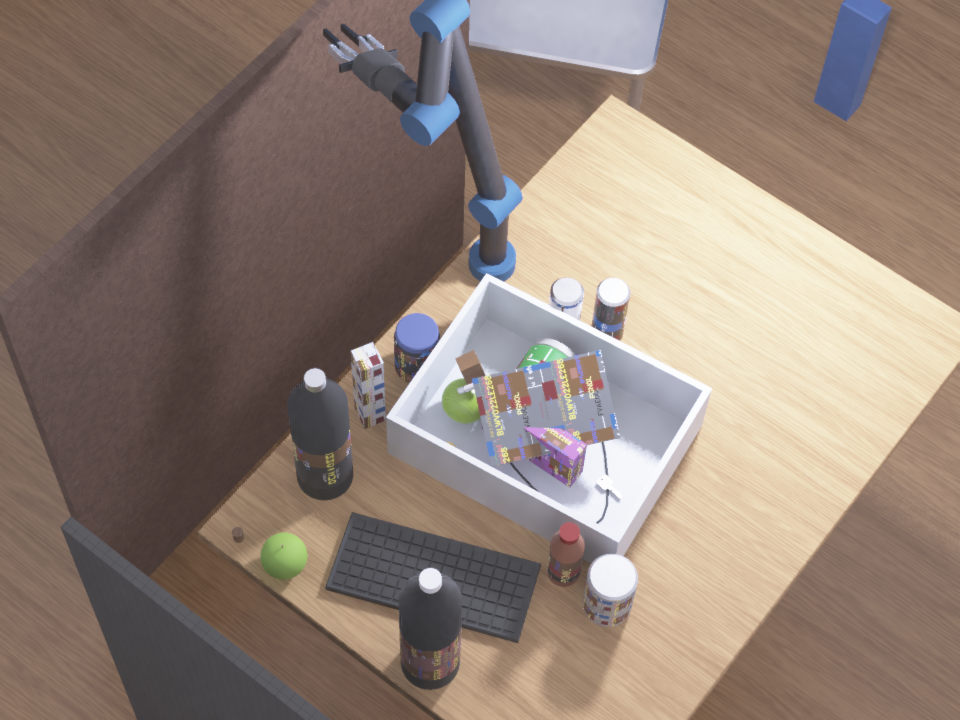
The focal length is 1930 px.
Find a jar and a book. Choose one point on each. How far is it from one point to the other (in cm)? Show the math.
Jar: at (414, 344), depth ≈ 298.7 cm
Book: at (545, 404), depth ≈ 293.6 cm
Offset across the image ≈ 22.1 cm
Depth offset = 298.7 - 293.6 = 5.1 cm
Straight-line distance = √(offset across the image² + depth offset²) = √(22.1² + 5.1²) = 22.7 cm
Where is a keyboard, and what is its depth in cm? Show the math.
Pixel: (408, 551)
Edges: (338, 550), (529, 603)
Apparent span = √((529 - 338)² + (603 - 550)²) = 198 px
Actual span ≈ 29.9 cm
Depth = focal length · actual span / apparent span = 1930 · 29.9 / 198 = 291.4 cm
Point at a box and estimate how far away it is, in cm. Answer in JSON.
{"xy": [368, 385], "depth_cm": 292.4}
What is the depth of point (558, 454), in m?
2.925
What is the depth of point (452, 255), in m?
4.160
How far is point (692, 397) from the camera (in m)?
2.985
